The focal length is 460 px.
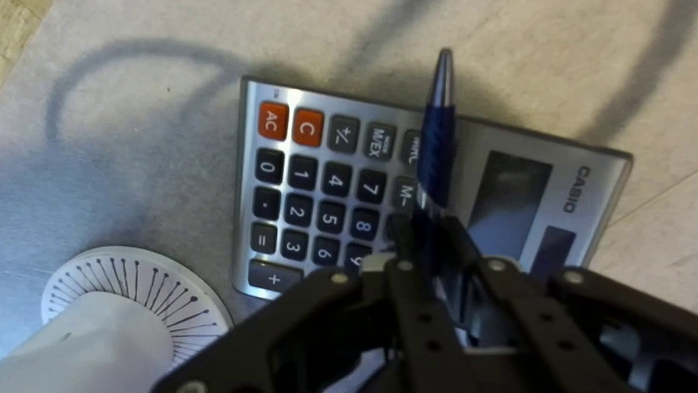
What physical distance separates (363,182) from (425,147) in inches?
1.37

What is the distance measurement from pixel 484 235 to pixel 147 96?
0.147 meters

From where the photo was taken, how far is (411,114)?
168 mm

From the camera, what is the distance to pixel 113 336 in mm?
205

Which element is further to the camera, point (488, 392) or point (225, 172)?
point (225, 172)

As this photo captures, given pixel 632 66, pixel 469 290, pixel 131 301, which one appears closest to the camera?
pixel 469 290

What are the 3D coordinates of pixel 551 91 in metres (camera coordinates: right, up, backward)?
(0.075, 0.039, -0.172)

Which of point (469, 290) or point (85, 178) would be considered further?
point (85, 178)

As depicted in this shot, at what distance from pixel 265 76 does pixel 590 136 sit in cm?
12.8

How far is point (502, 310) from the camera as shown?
0.346ft

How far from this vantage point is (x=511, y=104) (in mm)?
176

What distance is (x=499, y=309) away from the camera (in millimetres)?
108

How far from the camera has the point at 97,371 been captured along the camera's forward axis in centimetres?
18.7

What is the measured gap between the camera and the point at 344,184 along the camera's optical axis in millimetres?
182

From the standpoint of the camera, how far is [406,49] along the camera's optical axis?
0.563ft

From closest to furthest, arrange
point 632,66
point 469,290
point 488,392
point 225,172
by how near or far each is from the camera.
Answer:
point 488,392
point 469,290
point 632,66
point 225,172

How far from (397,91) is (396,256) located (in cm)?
7.3

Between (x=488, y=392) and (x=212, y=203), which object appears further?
(x=212, y=203)

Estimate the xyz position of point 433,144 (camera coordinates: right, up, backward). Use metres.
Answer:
(0.028, 0.017, -0.152)

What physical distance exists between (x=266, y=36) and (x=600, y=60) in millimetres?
122

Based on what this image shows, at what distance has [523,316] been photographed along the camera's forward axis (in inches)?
3.86

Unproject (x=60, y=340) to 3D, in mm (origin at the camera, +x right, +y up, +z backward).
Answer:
(-125, -62, -197)

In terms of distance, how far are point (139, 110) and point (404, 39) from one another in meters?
0.114
